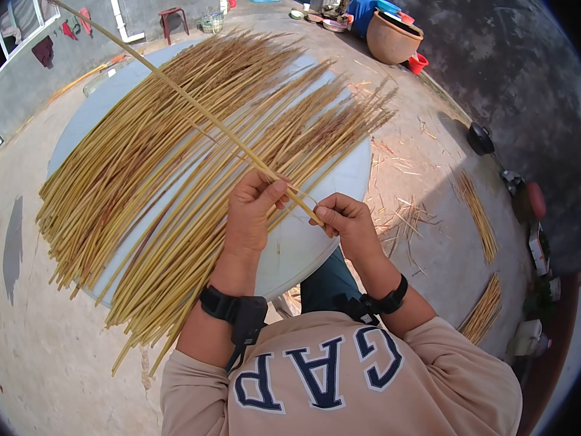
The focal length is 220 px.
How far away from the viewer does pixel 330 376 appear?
21.2 cm

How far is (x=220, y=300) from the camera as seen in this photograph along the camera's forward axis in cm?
26.0

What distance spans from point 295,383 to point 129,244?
34.5 cm

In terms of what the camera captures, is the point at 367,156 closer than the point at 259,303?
No

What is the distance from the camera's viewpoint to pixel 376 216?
4.026ft

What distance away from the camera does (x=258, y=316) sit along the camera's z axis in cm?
24.5

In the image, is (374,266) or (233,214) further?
(374,266)

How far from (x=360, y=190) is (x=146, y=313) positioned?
0.451 m

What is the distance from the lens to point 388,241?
3.916 ft

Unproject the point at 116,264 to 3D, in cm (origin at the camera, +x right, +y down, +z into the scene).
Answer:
(-30.7, 8.5, 30.1)

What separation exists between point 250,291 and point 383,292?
0.200m

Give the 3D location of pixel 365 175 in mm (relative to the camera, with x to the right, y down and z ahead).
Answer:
(160, -89, 450)

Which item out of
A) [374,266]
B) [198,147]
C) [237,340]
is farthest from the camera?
[198,147]

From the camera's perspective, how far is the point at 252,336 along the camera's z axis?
248 mm

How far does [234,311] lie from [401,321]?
10.26 inches

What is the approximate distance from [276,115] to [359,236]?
32.5 centimetres

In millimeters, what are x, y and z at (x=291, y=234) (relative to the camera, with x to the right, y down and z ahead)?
(1, 28, 377)

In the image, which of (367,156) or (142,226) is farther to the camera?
(367,156)

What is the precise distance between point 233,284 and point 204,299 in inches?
1.96

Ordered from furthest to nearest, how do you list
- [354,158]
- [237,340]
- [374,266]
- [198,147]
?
[354,158] → [198,147] → [374,266] → [237,340]

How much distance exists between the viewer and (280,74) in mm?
513

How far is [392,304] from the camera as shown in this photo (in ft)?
1.011

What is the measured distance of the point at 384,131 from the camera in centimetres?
152.2
